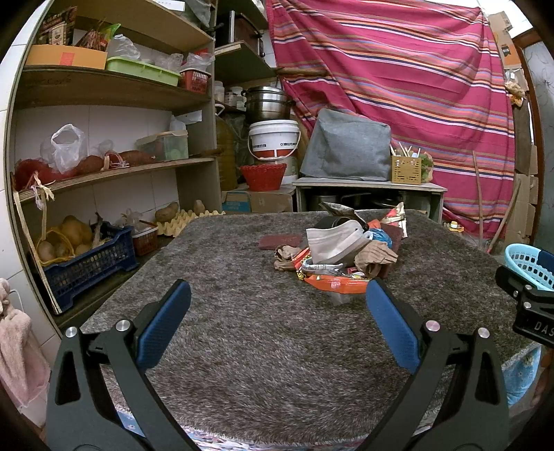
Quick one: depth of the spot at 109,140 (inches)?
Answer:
22.1 in.
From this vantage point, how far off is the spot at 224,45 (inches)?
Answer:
30.3 in.
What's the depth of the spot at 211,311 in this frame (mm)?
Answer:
257 mm.
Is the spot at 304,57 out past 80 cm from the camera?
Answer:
Yes.
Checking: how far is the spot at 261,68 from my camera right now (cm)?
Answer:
109.9 cm.
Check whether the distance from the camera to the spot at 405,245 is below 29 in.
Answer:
Yes.
